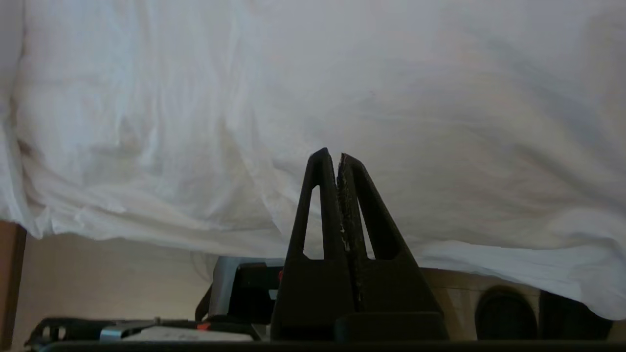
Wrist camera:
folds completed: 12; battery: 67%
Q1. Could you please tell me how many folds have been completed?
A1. 12 folds have been completed.

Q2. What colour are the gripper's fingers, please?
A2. The gripper's fingers are black.

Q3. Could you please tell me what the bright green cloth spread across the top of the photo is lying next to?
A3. The cloth spread across the top of the photo is actually white rather than green, and the black gripper is in front of it.

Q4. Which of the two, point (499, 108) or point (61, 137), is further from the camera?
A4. Point (61, 137).

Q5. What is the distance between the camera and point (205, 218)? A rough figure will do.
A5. 19 inches.

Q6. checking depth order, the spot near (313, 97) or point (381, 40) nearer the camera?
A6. Point (381, 40).

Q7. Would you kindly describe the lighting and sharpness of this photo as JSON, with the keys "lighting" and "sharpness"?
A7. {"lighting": "dim", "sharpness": "somewhat soft"}

